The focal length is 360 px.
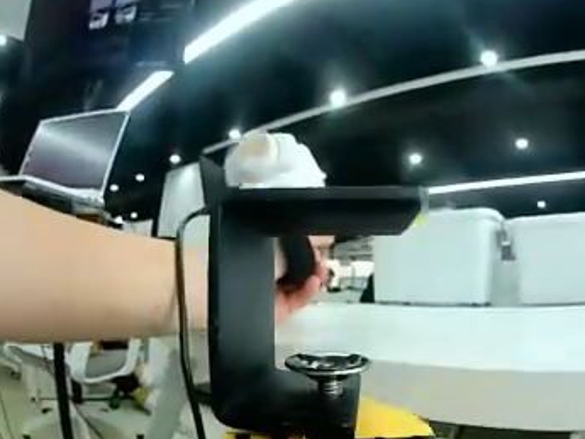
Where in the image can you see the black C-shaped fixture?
(268, 311)

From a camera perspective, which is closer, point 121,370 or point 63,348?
point 63,348

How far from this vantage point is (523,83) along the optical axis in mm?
2707

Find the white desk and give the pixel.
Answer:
(575, 358)

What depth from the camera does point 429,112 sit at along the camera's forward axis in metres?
3.552

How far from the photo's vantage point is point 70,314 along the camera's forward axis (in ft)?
0.495

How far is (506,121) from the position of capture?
3326 mm

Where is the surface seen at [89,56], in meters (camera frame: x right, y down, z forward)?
(-0.562, -0.433, 0.782)

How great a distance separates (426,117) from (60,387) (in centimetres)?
392.1

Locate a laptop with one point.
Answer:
(75, 156)

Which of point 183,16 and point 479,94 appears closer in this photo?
point 183,16

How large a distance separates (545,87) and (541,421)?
3.688m

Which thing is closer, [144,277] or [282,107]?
[144,277]

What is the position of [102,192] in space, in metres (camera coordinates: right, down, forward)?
(-0.424, -0.061, 0.716)

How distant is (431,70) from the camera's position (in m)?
2.916

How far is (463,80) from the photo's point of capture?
9.652 ft

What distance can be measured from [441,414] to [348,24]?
9.943ft

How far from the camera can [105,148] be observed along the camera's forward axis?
762 millimetres

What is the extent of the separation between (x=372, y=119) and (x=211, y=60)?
191.4cm

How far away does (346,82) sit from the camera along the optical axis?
10.948 feet
